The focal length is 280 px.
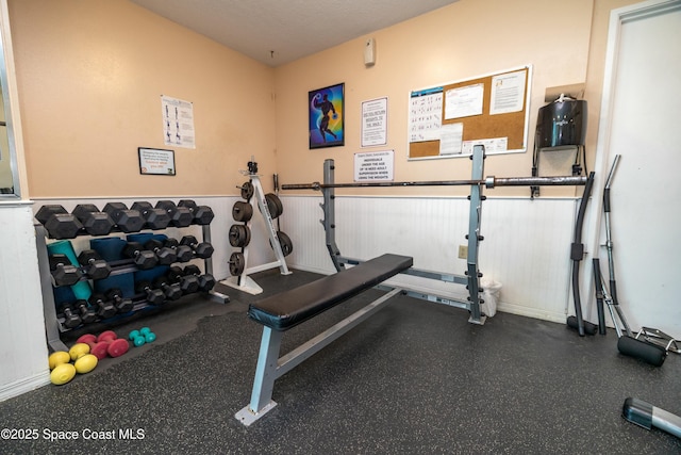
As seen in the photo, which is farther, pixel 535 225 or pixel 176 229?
pixel 176 229

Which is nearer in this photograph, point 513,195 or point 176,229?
point 513,195

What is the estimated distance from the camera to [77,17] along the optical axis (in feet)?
7.16

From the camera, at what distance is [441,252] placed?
271 centimetres

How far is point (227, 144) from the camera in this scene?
10.9 ft

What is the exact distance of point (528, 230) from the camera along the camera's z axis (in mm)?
2289

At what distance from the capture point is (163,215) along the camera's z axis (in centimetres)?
216

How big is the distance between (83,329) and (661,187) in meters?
4.18

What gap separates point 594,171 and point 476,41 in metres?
1.39

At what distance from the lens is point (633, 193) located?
201 cm

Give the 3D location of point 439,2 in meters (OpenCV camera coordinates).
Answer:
(0.86, -1.94, 2.46)

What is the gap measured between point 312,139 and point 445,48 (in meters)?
1.70

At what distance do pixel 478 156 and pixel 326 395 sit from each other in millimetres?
1748

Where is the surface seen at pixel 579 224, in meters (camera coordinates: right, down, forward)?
(1.70, -0.02, 2.02)

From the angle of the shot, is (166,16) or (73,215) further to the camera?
(166,16)

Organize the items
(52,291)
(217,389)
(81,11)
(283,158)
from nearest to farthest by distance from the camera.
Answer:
(217,389)
(52,291)
(81,11)
(283,158)

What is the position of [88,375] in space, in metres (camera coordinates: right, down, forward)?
(-1.40, 0.82, 1.58)

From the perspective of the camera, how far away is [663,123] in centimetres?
190

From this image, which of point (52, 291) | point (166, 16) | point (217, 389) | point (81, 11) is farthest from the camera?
point (166, 16)

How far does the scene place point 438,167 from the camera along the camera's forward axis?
2.67m

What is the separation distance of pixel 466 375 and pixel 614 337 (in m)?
1.29

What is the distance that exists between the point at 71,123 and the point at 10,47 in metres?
1.00

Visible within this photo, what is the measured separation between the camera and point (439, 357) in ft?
5.79
